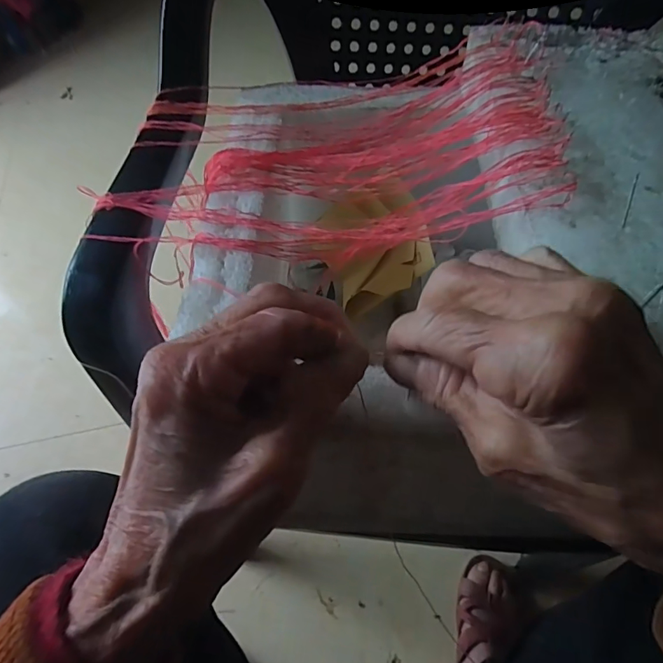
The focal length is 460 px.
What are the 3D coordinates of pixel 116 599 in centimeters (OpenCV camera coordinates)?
(-6.5, 8.1, 13.7)

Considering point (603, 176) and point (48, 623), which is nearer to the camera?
point (48, 623)

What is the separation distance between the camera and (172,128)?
1.076ft

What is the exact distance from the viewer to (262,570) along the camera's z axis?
615 millimetres

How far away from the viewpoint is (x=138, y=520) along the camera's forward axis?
0.448ft

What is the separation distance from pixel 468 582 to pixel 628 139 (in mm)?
550

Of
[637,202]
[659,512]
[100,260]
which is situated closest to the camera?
[659,512]

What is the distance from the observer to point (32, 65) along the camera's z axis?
4.477 feet

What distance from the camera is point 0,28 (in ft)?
4.148

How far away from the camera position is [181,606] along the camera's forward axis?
14.1cm

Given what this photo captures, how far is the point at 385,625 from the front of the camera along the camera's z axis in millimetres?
581

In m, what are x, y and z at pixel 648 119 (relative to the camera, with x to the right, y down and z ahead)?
(0.176, -0.118, 0.254)

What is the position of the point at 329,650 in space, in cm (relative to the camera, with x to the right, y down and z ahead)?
(-0.3, 39.1, 56.0)

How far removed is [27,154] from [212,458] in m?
1.199

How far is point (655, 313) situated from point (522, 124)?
0.418 ft

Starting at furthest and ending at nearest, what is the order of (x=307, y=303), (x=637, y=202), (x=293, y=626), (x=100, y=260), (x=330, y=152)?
(x=293, y=626)
(x=330, y=152)
(x=100, y=260)
(x=637, y=202)
(x=307, y=303)

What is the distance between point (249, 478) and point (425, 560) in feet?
1.947

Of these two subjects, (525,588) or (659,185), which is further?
(525,588)

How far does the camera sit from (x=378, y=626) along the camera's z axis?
22.82 inches

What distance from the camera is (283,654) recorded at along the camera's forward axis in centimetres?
55.2

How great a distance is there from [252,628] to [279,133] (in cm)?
56.5

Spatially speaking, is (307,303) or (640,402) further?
(307,303)

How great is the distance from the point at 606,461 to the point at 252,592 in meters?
0.590
